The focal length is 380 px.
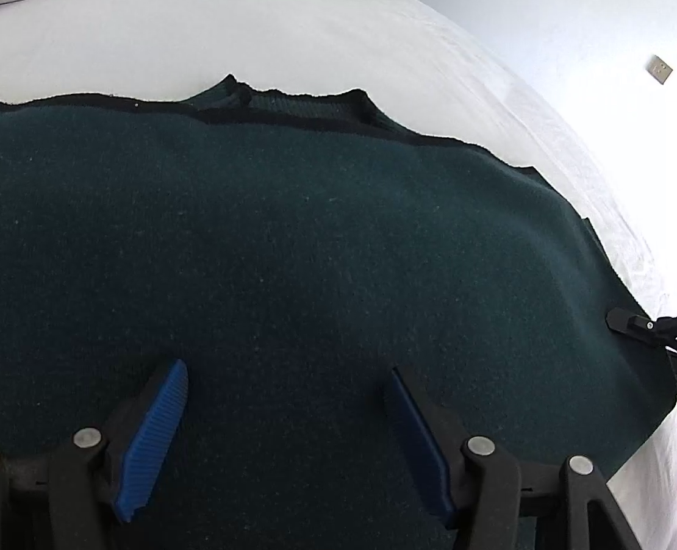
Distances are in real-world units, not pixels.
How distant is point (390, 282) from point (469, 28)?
2.096 metres

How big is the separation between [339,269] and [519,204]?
16.9cm

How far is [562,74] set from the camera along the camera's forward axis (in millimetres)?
1227

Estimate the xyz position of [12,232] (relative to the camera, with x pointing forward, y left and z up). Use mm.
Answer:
(95, 116, 15)

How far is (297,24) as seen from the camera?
362mm

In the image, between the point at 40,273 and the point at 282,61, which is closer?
the point at 40,273

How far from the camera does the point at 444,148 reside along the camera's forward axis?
24.3 cm

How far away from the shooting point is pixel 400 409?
0.101m

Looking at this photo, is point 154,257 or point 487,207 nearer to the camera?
point 154,257

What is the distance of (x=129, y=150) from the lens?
0.137 metres

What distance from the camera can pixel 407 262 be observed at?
160mm

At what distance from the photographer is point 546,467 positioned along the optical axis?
0.234 ft

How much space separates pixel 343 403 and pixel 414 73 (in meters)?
0.407

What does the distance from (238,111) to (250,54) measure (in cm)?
13.5

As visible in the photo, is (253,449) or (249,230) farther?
(249,230)

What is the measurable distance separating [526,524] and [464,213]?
0.532 ft

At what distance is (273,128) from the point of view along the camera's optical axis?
0.186m

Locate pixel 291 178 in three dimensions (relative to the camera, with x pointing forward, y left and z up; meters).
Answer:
(0.164, 0.021, 0.043)

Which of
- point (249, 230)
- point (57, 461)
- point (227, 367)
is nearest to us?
point (57, 461)

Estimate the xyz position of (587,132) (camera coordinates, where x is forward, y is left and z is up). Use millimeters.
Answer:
(1195, -1039, 559)

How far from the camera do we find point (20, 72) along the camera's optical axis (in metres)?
0.163

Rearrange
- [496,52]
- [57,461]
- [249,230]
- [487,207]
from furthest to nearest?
1. [496,52]
2. [487,207]
3. [249,230]
4. [57,461]

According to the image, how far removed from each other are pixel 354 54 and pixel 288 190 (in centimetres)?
28.9
